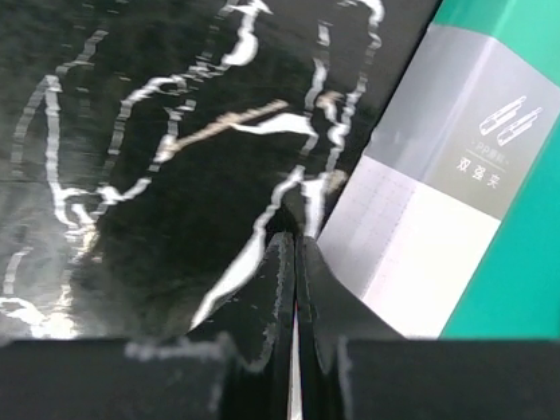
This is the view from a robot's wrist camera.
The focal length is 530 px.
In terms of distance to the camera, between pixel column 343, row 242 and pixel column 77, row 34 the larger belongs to pixel column 343, row 242.
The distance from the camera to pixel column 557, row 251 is 17.8 cm.
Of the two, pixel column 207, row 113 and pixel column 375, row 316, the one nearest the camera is pixel column 375, row 316.
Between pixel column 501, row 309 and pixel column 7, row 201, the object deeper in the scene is pixel column 501, row 309.
